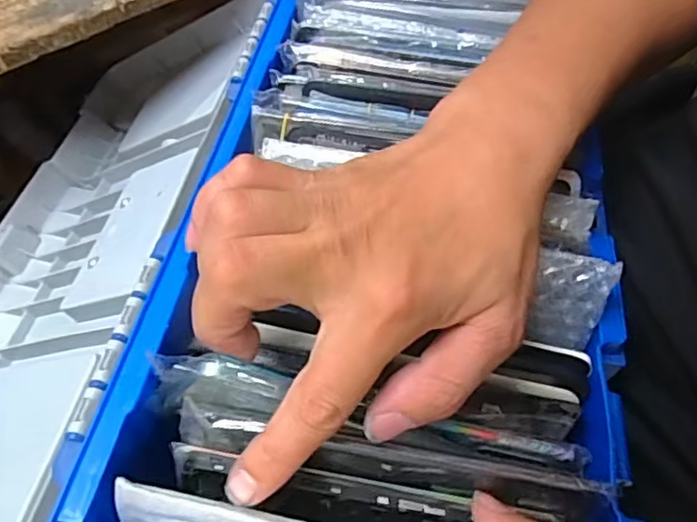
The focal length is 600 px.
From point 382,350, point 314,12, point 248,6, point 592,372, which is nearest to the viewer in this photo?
point 382,350

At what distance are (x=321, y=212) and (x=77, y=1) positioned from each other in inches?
12.70

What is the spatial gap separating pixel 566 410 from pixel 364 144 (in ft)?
0.56

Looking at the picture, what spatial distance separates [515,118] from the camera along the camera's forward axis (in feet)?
0.81

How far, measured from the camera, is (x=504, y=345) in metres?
0.23

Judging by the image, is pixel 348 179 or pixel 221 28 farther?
pixel 221 28

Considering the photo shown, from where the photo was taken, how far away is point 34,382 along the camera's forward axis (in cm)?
36.8

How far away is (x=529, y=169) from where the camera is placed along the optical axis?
0.788ft

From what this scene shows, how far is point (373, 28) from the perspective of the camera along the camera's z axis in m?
0.40

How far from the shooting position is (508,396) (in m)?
0.27

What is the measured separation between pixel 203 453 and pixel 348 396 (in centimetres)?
8.0

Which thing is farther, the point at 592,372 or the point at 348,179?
the point at 592,372

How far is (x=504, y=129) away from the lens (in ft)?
0.80

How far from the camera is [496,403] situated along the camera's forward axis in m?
0.27

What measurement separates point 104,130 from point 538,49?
42.5 centimetres

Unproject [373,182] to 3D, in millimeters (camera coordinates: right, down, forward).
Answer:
(10, -32, 236)

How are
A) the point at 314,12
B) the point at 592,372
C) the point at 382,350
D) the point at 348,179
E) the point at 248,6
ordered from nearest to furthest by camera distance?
1. the point at 382,350
2. the point at 348,179
3. the point at 592,372
4. the point at 314,12
5. the point at 248,6

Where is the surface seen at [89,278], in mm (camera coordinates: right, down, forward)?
(-175, 9, 407)

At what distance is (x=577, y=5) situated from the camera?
28.1 centimetres

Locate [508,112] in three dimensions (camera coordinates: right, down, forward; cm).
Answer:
(6.7, -6.3, 24.7)

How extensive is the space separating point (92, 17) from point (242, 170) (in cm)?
28.2

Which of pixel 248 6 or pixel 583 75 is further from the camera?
pixel 248 6

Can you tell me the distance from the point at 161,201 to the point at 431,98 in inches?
7.86
